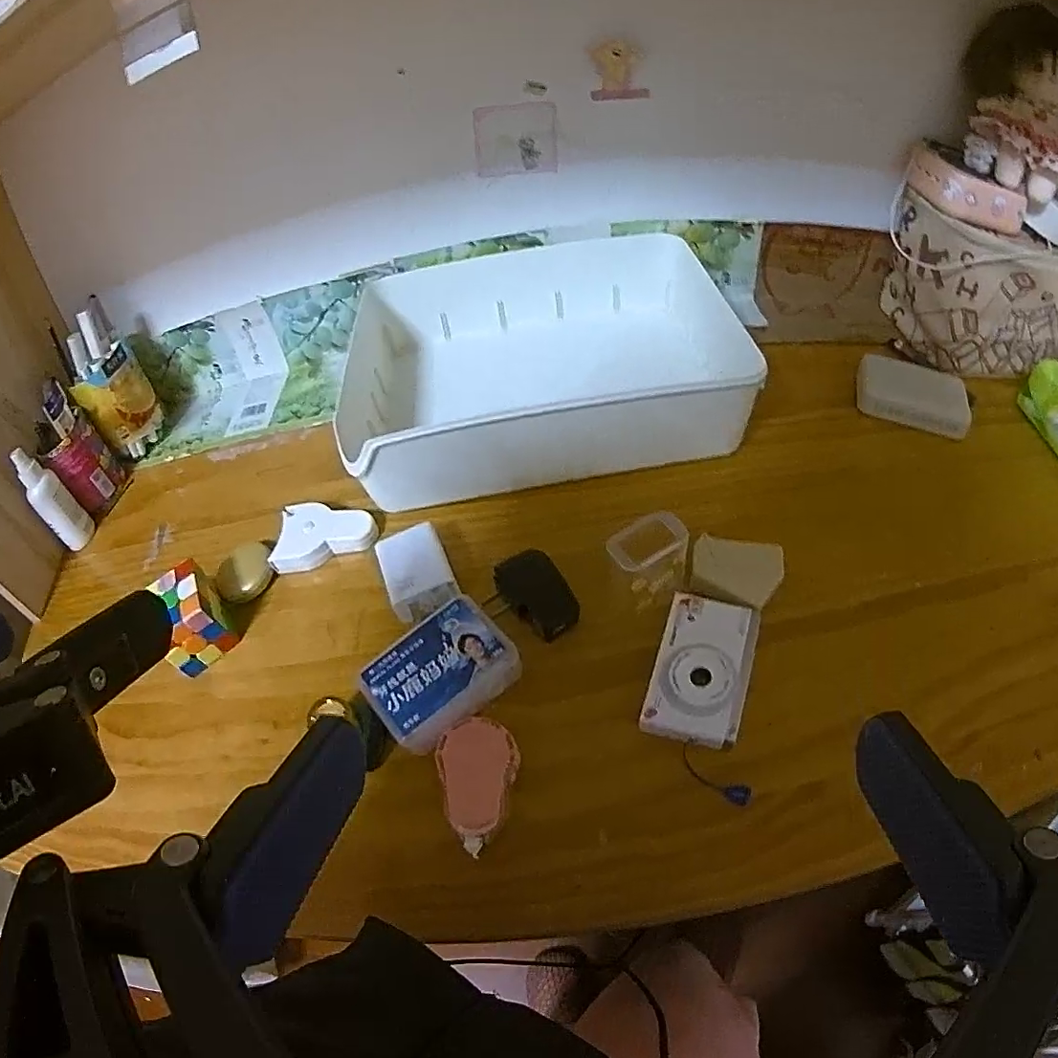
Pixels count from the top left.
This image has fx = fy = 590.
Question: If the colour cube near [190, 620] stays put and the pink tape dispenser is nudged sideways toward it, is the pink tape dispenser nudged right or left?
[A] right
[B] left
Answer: [B]

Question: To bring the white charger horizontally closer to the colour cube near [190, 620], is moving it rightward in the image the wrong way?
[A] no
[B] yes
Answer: [B]

